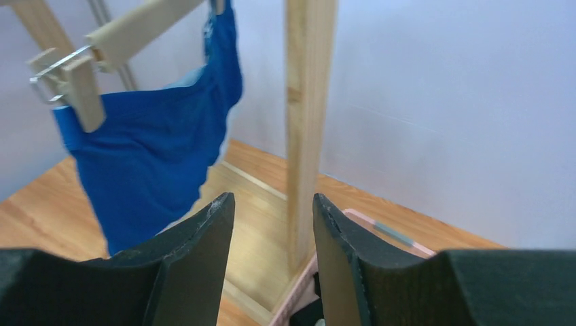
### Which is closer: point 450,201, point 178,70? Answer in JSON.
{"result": "point 450,201"}

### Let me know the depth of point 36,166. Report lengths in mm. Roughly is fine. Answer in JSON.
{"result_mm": 754}

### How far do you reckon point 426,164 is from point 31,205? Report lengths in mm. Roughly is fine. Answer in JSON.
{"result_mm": 899}

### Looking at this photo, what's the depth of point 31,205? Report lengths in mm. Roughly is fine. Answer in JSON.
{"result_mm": 682}

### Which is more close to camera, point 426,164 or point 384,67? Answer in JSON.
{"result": "point 384,67"}

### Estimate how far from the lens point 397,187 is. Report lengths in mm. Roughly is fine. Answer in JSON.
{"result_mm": 679}

